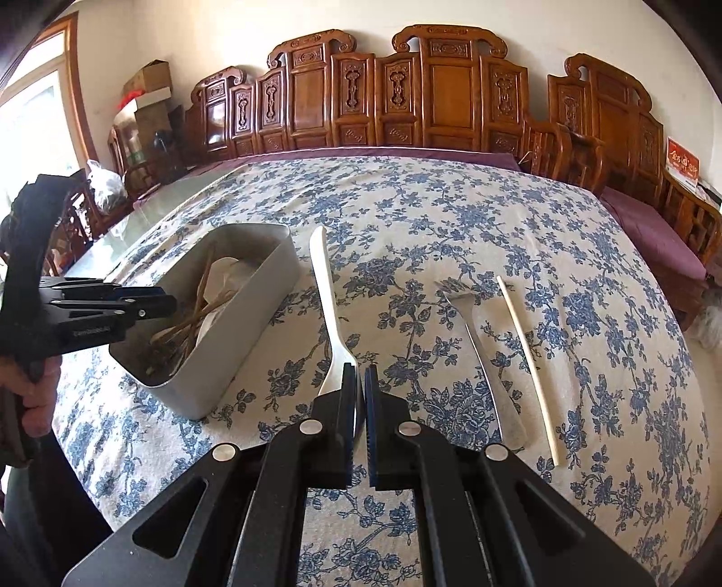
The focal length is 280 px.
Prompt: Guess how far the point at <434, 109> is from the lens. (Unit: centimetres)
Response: 97.5 cm

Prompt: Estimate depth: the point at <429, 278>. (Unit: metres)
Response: 0.277 m

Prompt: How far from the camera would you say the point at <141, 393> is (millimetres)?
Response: 201 mm

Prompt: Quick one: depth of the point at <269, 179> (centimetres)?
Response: 57.6 cm

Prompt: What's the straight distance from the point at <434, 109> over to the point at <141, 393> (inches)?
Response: 52.7 in

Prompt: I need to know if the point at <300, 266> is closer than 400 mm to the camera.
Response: Yes

